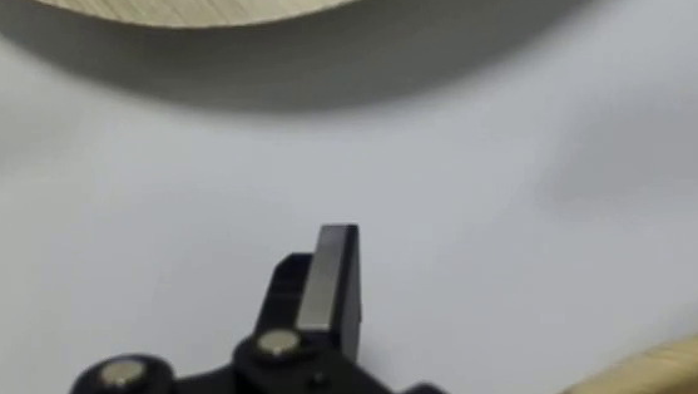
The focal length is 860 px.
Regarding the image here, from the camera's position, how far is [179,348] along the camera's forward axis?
0.663 ft

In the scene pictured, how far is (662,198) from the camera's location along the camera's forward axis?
178mm

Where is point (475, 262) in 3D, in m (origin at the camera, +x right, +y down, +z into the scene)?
(0.028, 0.014, 0.187)

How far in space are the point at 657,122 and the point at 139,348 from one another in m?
0.127

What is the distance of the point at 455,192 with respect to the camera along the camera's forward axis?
0.615 feet

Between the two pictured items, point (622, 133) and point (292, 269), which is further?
point (622, 133)

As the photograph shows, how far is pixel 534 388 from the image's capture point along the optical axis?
0.185 m

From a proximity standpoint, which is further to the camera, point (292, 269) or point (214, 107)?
point (214, 107)

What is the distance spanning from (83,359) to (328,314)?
4.03 inches

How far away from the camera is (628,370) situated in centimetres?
14.4

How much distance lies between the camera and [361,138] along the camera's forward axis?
192 mm

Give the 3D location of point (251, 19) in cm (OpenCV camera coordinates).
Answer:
(-1.9, -3.5, 17.1)

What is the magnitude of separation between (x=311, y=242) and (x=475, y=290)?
0.038 metres

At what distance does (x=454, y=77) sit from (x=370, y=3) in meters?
0.025

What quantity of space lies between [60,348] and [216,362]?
3.8cm

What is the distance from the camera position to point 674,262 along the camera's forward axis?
178 mm

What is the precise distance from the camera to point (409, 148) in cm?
18.9

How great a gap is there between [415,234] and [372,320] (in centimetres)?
2.1

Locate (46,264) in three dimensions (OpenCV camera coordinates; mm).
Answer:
(-70, 15, 209)

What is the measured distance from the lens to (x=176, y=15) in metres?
0.176
